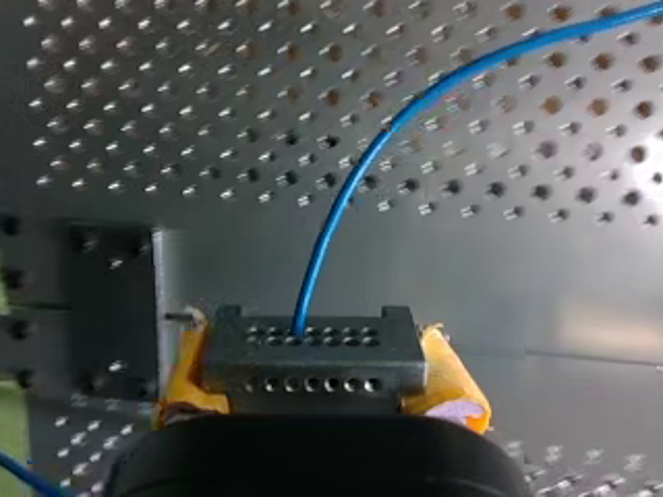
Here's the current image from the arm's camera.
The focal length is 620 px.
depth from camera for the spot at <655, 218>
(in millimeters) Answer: Around 296 millimeters.
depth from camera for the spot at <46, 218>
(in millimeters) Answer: Around 329 millimeters.
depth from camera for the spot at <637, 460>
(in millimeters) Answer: Around 322 millimeters.
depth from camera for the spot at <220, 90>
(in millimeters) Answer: Around 305 millimeters.
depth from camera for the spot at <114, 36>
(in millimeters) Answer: Around 305 millimeters.
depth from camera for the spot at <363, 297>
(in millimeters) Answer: Around 319 millimeters.
